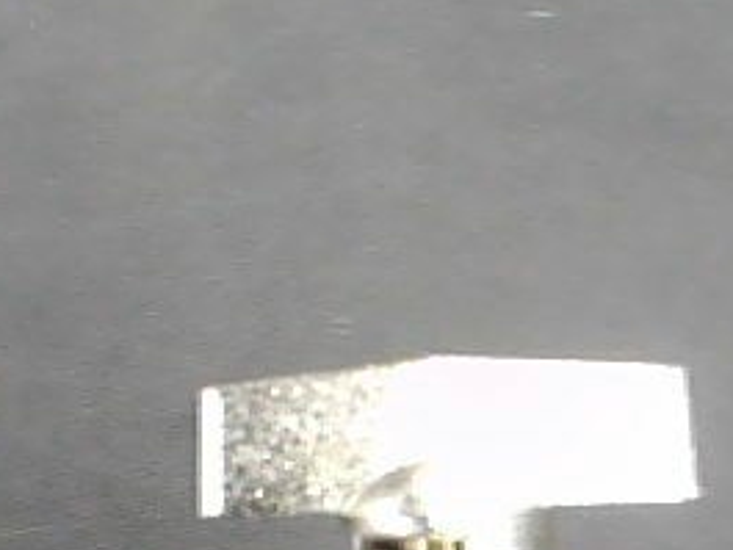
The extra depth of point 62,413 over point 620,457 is 38 cm.
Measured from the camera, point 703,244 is 52 cm away.
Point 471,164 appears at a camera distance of 56 cm.
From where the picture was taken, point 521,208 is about 54 cm away.
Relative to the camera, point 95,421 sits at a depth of 50 cm.
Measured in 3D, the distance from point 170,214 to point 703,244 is 21 cm.
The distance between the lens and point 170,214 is 55 cm.
